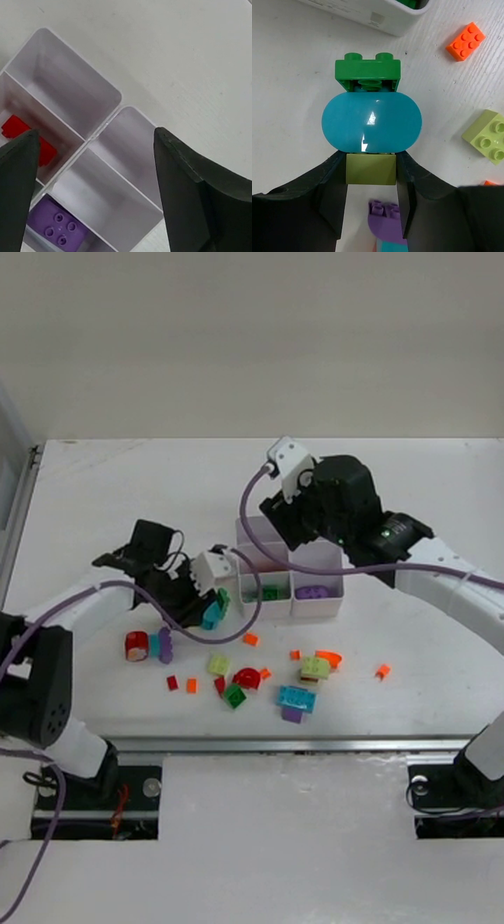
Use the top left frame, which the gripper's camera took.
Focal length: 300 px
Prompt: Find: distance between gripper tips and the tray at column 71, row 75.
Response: 156 millimetres.

